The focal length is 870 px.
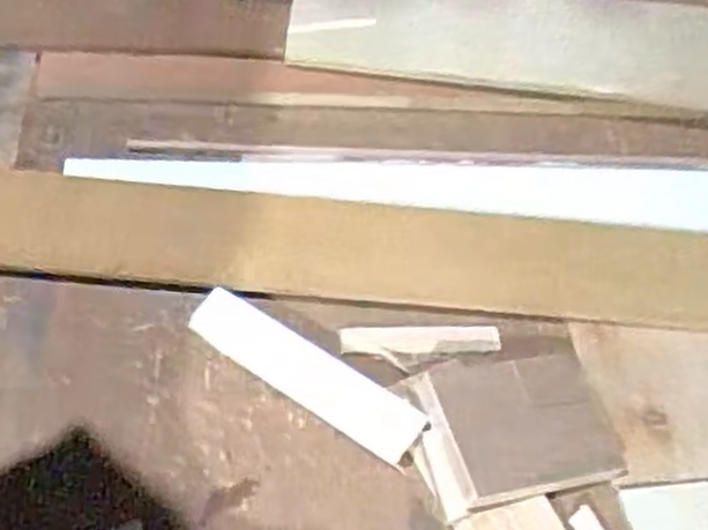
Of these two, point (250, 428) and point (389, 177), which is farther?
point (389, 177)

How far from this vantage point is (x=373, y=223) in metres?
0.745

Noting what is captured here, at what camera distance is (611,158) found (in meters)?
0.823

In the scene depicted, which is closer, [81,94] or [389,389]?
[389,389]

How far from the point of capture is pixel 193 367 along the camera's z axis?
68.8cm

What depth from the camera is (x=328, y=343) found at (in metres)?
0.708

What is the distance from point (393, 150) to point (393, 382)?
0.234m

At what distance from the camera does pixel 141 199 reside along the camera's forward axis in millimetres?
735

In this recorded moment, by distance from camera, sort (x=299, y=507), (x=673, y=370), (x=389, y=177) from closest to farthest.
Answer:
1. (x=299, y=507)
2. (x=673, y=370)
3. (x=389, y=177)

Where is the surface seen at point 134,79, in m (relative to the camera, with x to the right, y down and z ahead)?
(-0.209, -0.176, 0.839)

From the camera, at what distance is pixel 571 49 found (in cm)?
84.4

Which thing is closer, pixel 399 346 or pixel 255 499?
pixel 255 499

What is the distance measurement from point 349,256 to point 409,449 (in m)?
0.172

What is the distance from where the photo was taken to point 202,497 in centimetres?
62.9

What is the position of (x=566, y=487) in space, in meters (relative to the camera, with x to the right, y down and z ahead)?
(0.158, 0.167, 0.650)

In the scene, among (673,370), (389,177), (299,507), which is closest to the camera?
(299,507)

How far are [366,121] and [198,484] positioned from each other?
0.376m

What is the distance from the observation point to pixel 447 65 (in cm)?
84.3

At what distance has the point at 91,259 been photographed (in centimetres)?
71.4

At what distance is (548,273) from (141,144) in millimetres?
378

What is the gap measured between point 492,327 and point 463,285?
1.64 inches

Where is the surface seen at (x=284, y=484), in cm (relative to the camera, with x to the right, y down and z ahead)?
(-5.2, 16.6, 64.9)

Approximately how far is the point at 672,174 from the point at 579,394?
0.247 metres
